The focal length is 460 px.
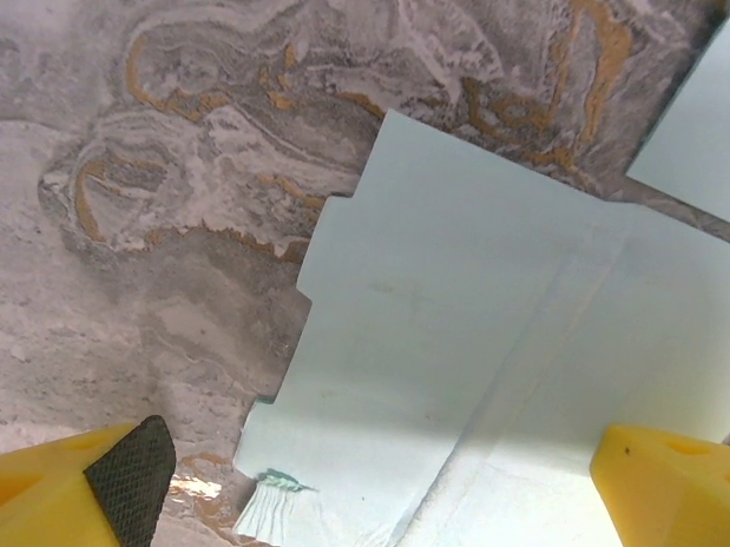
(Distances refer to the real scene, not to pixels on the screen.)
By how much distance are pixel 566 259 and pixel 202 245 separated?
0.214 feet

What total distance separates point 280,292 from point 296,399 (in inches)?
0.92

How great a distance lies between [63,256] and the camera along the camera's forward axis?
89mm

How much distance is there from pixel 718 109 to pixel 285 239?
7.3 centimetres

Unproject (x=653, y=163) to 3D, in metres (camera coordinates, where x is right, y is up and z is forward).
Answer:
(0.047, 0.018, 0.073)

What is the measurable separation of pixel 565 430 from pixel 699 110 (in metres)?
0.062

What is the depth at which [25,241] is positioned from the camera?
8.8cm

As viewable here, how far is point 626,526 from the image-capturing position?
8.3cm

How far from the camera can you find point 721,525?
60 millimetres

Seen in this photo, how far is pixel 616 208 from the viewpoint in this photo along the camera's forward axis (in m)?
0.076

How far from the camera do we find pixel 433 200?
7.8 cm

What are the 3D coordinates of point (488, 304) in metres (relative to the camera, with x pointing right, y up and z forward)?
(0.023, -0.006, 0.084)

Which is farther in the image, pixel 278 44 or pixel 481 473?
pixel 481 473

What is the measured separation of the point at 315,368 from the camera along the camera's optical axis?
0.092 meters

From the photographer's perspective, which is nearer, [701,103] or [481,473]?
[701,103]

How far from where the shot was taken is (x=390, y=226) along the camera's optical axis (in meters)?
0.081

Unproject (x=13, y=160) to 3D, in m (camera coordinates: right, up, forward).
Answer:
(-0.063, 0.020, 0.083)

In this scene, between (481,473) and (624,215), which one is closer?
(624,215)

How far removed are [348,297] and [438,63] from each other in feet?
0.139

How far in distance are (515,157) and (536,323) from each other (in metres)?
0.030

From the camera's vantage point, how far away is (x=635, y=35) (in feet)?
0.221
